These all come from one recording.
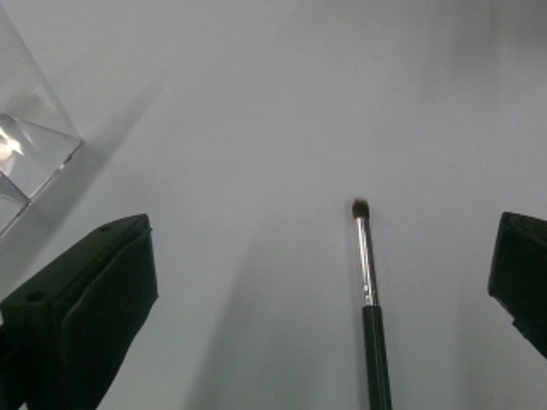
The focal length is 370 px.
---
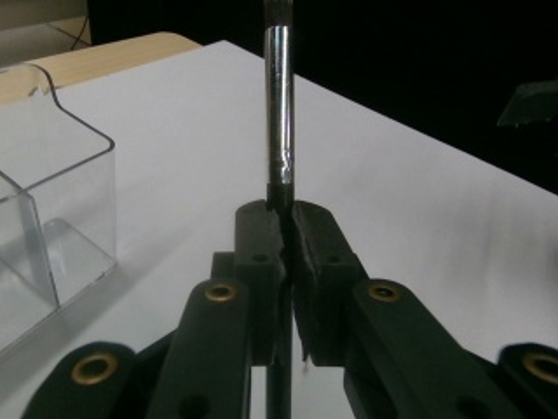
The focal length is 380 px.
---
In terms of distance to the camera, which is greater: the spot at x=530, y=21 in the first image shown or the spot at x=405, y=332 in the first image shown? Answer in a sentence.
Comparing the spot at x=530, y=21 in the first image shown with the spot at x=405, y=332 in the first image shown, the object at greater depth is the spot at x=530, y=21 in the first image shown.
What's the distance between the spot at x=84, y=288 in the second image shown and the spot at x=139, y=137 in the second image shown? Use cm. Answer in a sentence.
In the real scene, the spot at x=84, y=288 in the second image shown and the spot at x=139, y=137 in the second image shown are separated by 15.5 cm, point to point.
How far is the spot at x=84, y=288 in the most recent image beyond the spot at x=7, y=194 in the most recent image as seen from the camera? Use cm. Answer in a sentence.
The depth gap between the spot at x=7, y=194 in the most recent image and the farther spot at x=84, y=288 in the most recent image is 6.1 cm.
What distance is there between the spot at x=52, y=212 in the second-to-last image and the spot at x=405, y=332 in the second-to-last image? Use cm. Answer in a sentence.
A straight line from the spot at x=52, y=212 in the second-to-last image to the spot at x=405, y=332 in the second-to-last image would be 16.5 cm long.
